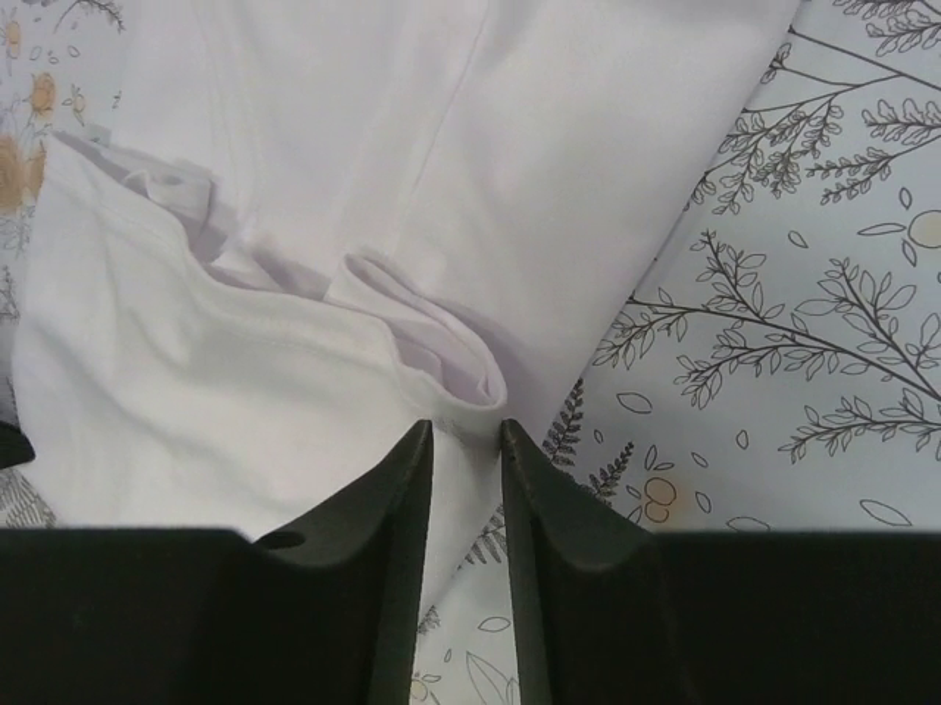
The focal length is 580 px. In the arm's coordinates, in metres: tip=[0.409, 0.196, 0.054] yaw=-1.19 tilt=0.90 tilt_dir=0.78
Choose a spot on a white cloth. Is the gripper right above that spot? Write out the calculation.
White cloth: pixel (187, 400)
Going straight down, the gripper lands at: (504, 418)
Gap right in the picture: about -0.141 m
Gap up in the picture: about -0.004 m
Picture right, in the arm's axes = (cos(yaw), sin(yaw)) = (cos(-1.19), sin(-1.19)) = (0.372, -0.928)
Picture up, in the arm's axes = (-sin(yaw), cos(yaw)) = (0.928, 0.372)
Move = gap right * picture right + gap up * picture up = -0.141 * (0.372, -0.928) + (-0.004) * (0.928, 0.372) = (-0.056, 0.129) m
New position = tip + move = (0.409, 0.196) + (-0.056, 0.129) = (0.353, 0.325) m
Length of the move = sqrt((-0.056)^2 + 0.129^2) = 0.141 m
Lined up (within 0.02 m)? 0.141 >= 0.02, so no
